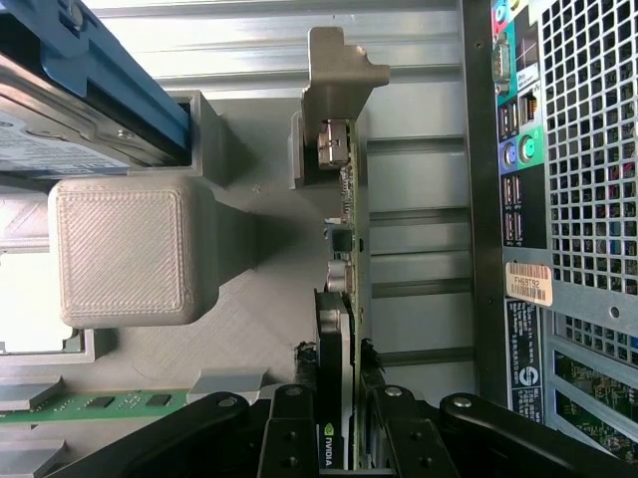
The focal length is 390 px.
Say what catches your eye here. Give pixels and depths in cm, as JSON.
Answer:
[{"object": "gpu", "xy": [344, 249], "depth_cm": 14.5}]

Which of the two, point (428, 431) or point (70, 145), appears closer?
point (428, 431)

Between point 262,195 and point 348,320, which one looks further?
point 262,195

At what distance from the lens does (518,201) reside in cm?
18.6

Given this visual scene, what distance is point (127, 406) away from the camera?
19.6 centimetres

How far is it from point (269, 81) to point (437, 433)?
194mm

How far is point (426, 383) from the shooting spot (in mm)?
222

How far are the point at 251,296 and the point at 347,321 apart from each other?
90 millimetres

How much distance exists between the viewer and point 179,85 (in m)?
0.216

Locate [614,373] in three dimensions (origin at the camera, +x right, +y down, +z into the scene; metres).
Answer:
(0.114, 0.050, 0.149)

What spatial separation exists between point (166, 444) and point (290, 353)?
136 mm

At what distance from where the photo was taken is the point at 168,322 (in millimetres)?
74

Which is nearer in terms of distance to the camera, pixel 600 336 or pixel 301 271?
pixel 600 336

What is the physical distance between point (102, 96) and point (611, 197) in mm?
161

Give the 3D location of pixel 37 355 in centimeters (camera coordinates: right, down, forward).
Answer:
(-14.2, 5.7, 19.7)

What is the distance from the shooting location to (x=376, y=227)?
0.220 m

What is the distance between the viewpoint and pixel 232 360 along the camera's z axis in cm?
21.4

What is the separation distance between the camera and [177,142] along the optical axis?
16.1cm
